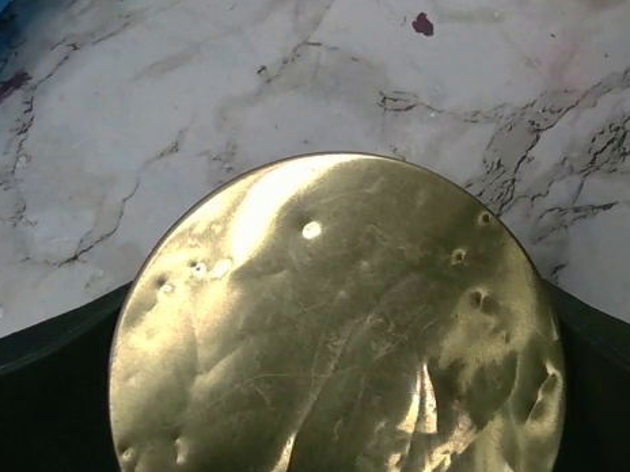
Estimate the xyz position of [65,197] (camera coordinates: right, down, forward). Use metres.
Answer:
(-0.075, -0.012, 0.168)

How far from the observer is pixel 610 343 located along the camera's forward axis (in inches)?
3.39

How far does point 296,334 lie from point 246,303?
0.033ft

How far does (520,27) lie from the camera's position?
0.614 ft

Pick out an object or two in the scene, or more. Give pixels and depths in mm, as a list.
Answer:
- gold lid (336,346): 92 mm

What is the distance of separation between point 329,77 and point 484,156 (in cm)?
5.9

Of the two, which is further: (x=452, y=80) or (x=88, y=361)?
(x=452, y=80)

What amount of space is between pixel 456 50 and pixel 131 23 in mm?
113

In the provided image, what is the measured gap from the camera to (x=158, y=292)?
94 millimetres

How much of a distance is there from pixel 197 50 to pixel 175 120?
26mm

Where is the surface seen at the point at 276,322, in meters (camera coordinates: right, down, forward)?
(-0.006, 0.015, 0.093)

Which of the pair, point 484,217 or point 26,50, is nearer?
point 484,217

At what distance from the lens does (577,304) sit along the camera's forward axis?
0.108 meters

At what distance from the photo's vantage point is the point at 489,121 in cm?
17.8

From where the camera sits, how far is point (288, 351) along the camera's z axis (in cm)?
9.2

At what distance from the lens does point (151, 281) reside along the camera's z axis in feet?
0.311

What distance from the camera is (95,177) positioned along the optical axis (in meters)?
0.170
